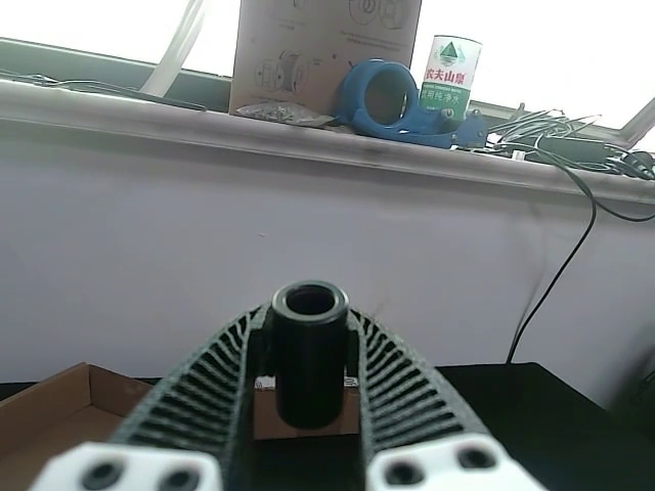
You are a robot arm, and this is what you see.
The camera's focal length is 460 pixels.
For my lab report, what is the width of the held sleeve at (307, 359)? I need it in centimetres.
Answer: Something like 2.1 cm.
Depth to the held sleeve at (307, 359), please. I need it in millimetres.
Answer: Roughly 125 mm.
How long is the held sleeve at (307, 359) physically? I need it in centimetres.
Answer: I'd say 4.3 cm.
